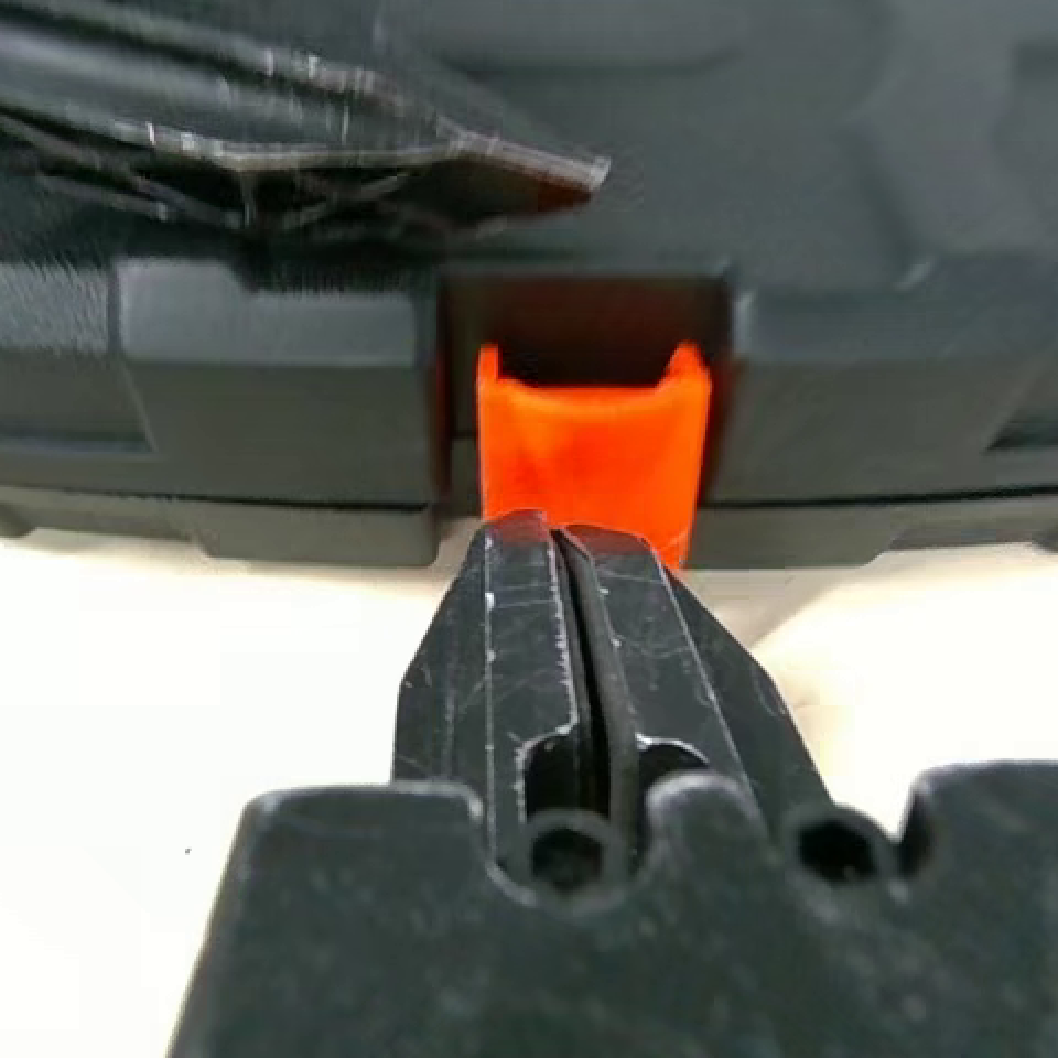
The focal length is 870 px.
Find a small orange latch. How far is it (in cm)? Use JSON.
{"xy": [591, 452], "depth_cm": 9.7}
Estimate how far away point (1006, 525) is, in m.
0.141
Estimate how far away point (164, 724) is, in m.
0.145
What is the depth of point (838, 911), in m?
0.045
